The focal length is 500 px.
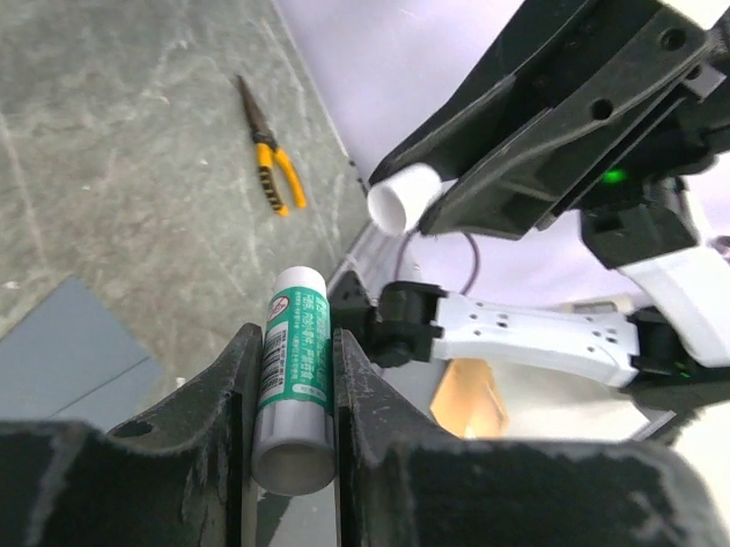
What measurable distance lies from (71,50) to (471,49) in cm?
46.7

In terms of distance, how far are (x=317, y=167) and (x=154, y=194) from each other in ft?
0.896

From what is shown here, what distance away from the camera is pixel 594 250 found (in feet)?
1.135

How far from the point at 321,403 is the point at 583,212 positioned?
26.4 centimetres

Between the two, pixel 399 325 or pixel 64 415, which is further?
pixel 399 325

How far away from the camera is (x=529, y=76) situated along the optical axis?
212mm

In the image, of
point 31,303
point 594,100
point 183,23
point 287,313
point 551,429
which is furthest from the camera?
point 551,429

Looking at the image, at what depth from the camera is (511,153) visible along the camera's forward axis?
18.5 cm

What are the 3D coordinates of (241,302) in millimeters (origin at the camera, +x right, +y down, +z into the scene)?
(-129, 30, 510)

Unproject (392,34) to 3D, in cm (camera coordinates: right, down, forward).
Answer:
(3.6, -31.7, 66.7)

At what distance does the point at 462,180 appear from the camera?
183 mm

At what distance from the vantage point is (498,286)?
33.64 inches

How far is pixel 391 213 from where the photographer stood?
0.178 metres

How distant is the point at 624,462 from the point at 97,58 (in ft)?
1.599

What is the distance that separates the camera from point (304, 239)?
0.621 meters

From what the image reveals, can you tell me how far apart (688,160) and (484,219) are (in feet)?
0.538

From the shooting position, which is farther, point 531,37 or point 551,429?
point 551,429

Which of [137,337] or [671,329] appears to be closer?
[137,337]

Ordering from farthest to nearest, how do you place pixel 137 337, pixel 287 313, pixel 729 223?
pixel 729 223, pixel 137 337, pixel 287 313

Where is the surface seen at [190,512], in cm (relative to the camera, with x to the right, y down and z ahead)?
(-1.9, 2.6, 5.3)

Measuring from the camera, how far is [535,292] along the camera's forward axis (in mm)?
834

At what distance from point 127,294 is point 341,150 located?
0.419 metres

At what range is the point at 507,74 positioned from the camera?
19.9cm
